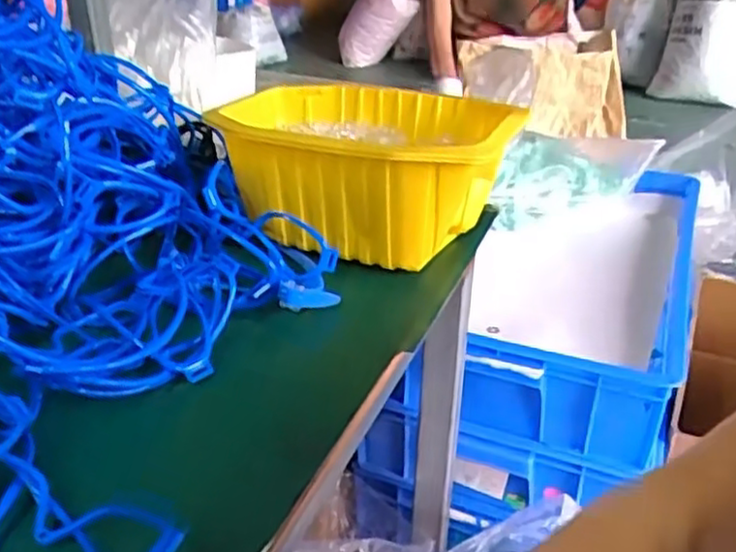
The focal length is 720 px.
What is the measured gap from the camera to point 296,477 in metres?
0.51

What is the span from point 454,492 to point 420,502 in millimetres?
112

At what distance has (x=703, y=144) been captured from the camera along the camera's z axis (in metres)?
1.93

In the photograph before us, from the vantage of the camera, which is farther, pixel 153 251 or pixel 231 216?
pixel 153 251

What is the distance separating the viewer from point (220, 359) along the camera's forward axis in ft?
1.72

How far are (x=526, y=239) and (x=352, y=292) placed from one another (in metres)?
0.69

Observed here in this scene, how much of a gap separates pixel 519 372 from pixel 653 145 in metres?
0.65

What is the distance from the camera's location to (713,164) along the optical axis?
6.570 ft

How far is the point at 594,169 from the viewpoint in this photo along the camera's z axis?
4.022ft

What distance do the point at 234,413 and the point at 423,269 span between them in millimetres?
196

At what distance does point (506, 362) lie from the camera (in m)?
0.84

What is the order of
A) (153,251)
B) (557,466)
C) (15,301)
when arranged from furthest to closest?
1. (557,466)
2. (153,251)
3. (15,301)

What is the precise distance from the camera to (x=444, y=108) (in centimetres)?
65.0

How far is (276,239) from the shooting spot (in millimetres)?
638

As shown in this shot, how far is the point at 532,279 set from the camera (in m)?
1.27

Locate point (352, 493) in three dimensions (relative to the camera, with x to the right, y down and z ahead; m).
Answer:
(-0.022, 0.315, 1.038)

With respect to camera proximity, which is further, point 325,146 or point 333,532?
point 333,532

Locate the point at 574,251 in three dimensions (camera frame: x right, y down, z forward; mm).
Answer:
(354, -42, 1229)

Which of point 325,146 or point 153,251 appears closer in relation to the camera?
point 325,146

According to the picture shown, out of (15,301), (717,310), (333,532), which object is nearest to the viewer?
(15,301)

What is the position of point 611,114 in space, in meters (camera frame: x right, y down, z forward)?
(0.605, -0.401, 1.783)

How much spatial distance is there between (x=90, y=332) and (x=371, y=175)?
23.3 centimetres

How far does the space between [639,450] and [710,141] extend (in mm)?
1368
